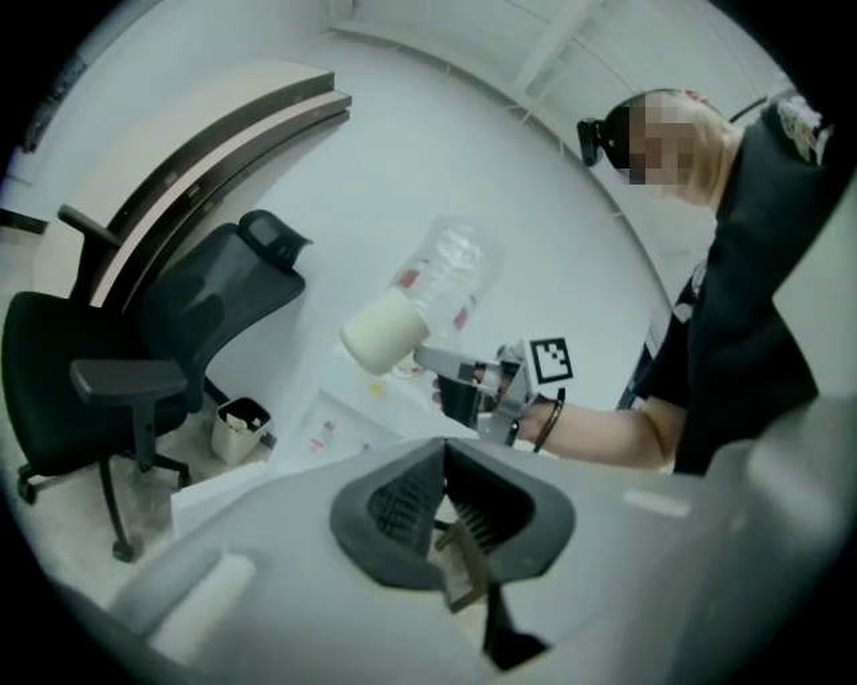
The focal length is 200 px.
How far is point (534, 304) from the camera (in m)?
1.095
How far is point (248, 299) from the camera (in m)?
0.514
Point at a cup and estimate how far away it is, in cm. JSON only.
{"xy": [382, 331], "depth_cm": 22.1}
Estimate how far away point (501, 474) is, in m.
0.066
